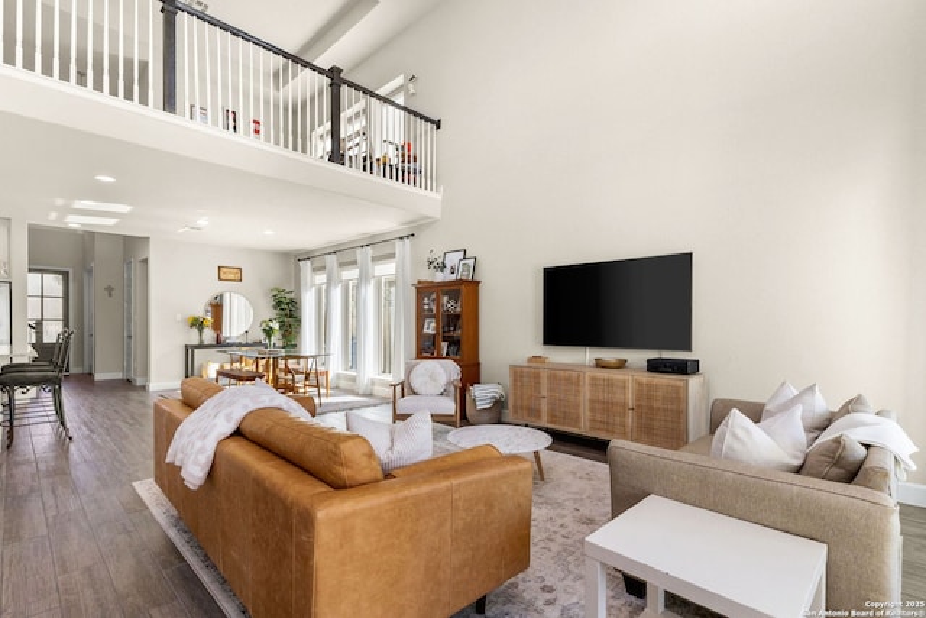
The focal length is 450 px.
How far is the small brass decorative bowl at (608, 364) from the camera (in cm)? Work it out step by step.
Edge pixels: (594, 363), (627, 363)
Physical size ≈ 30.4 cm
Size in the image = 627 - 594 = 33 px
Depth = focal length × physical size / size in the image = 450 × 30.4 / 33 = 414.5 cm
